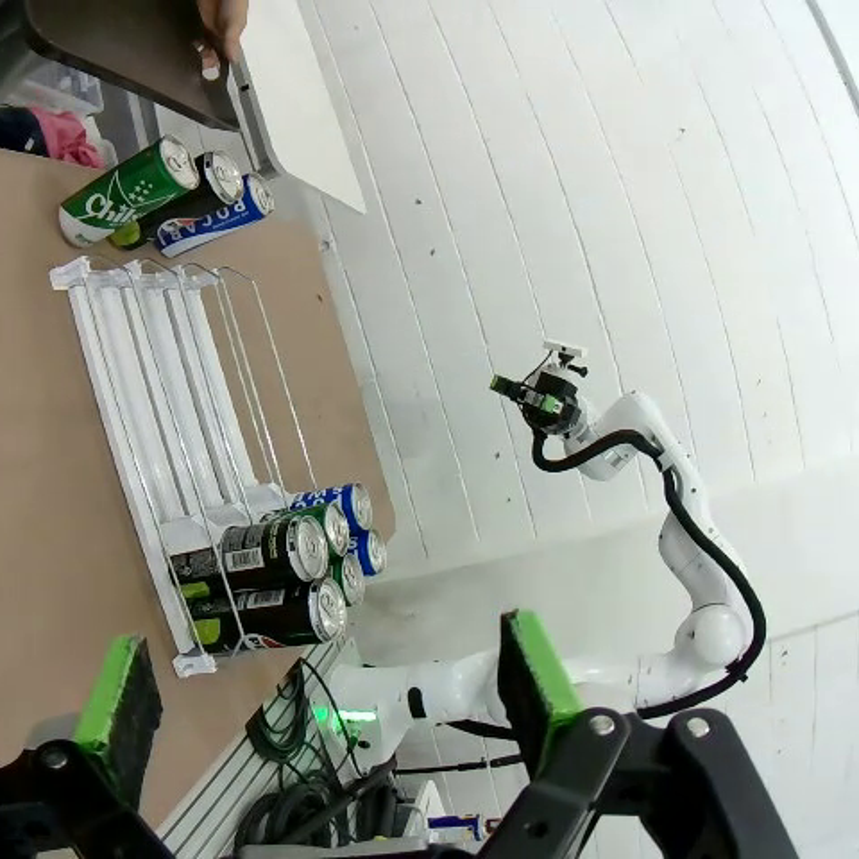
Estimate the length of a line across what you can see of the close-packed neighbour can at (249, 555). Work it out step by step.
Real size ≈ 5.0 cm
Edges: (245, 526), (254, 587)
Size in the image = √((254 − 245)² + (587 − 526)²) = 62 px
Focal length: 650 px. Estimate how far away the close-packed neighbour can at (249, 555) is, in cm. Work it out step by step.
Distance from the camera = focal length × real size / size in the image = 650 × 5.0 / 62 = 52.4 cm
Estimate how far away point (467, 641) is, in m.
2.186
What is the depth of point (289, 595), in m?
0.522
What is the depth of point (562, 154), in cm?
182.5
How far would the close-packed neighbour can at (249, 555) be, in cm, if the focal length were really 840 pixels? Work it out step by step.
Distance from the camera = focal length × real size / size in the image = 840 × 5.0 / 62 = 67.7 cm
